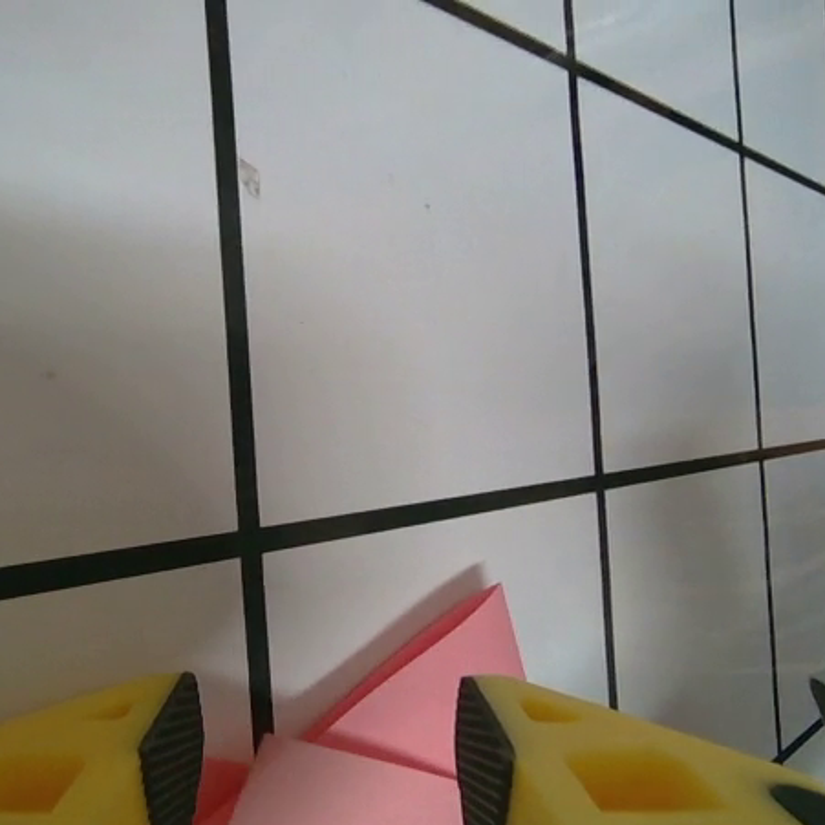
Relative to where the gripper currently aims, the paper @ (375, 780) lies 0.8 cm to the right and 3.0 cm down.
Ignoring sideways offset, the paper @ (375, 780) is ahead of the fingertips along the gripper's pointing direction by 1.3 cm.
